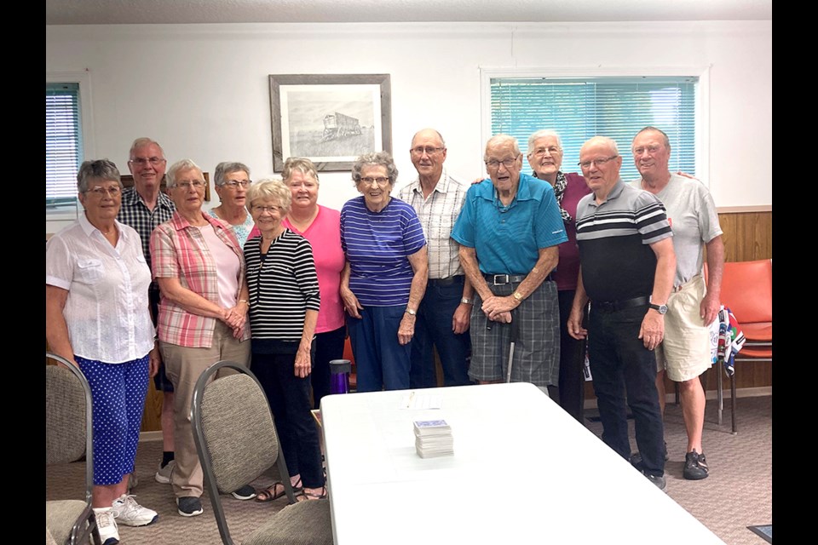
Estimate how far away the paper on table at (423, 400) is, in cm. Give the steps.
Endpoints: (400, 401), (442, 403)
True size ≈ 12.4 cm
Size in the image = √((442 − 400)² + (403 − 401)²) = 42 px
Focal length ≈ 750 px
Depth = focal length × true size / size in the image = 750 × 12.4 / 42 = 221.4 cm
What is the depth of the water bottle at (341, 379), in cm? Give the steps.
Endpoints: (340, 359), (341, 394)
True size ≈ 13.1 cm
Size in the image = √((341 − 340)² + (394 − 359)²) = 35 px
Depth = focal length × true size / size in the image = 750 × 13.1 / 35 = 280.7 cm
